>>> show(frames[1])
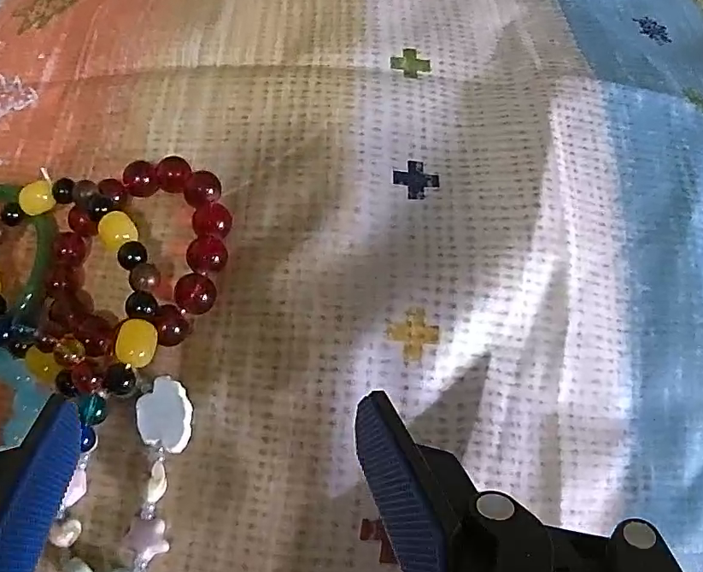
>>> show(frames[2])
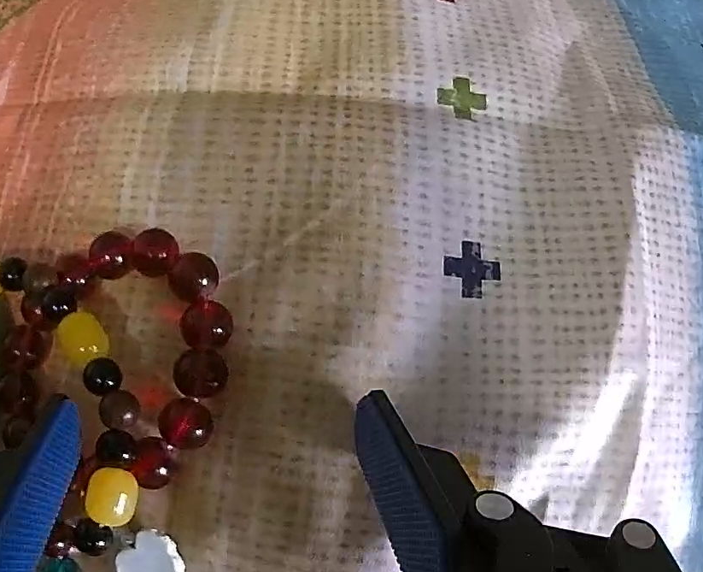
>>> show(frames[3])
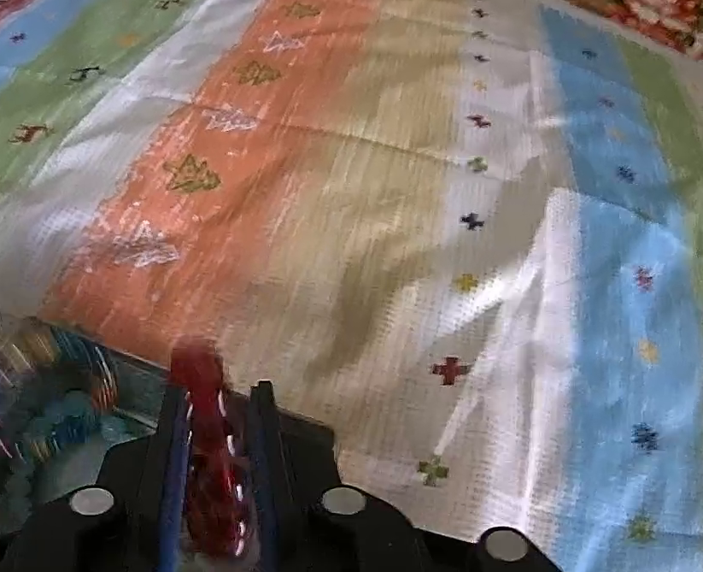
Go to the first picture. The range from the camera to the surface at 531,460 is 6in.
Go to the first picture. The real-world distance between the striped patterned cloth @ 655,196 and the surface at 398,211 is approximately 4in.
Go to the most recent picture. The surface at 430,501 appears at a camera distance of 9in.
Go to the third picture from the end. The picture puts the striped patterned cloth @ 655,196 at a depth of 7in.
